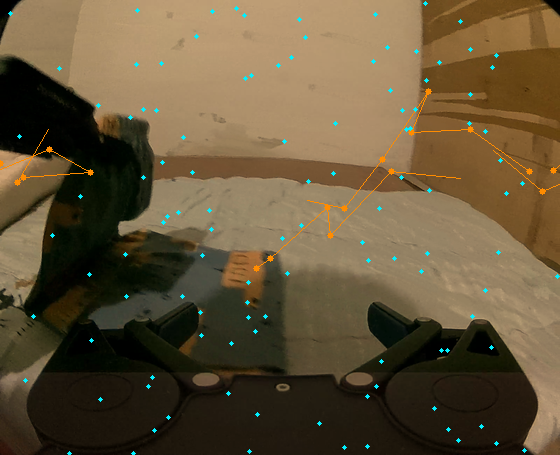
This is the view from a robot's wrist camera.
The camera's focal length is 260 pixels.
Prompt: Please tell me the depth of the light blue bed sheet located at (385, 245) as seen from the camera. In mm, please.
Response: 375 millimeters

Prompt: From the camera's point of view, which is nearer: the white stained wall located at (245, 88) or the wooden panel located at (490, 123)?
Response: the wooden panel

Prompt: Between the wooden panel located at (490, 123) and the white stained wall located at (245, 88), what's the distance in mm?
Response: 1184 millimeters

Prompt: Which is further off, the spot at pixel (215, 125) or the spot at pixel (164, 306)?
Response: the spot at pixel (215, 125)

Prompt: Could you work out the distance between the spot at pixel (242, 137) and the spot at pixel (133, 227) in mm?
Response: 1120 millimeters

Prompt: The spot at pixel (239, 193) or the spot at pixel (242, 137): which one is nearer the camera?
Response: the spot at pixel (239, 193)

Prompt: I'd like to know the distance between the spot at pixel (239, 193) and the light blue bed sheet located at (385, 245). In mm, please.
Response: 314 millimeters

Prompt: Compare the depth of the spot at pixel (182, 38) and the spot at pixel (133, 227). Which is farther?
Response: the spot at pixel (182, 38)

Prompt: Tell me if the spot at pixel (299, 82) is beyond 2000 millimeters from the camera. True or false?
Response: false

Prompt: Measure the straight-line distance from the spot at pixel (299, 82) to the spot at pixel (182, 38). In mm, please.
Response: 754 millimeters

